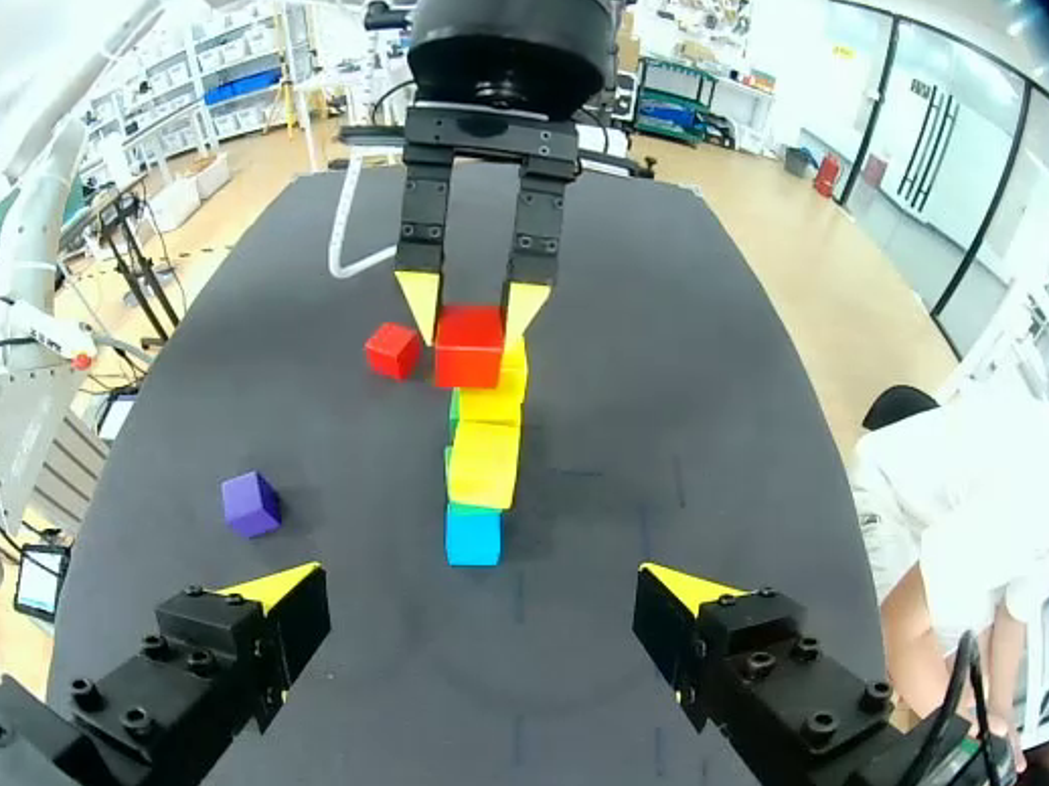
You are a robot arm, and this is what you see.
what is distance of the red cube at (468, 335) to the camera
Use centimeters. ~19.1 centimeters
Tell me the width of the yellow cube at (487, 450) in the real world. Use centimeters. ~3.1 centimeters
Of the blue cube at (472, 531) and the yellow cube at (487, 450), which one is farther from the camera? the blue cube
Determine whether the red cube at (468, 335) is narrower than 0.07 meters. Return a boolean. true
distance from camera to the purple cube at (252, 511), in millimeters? ~232 millimeters
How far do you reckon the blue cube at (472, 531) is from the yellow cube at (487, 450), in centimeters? ~6.2 centimeters
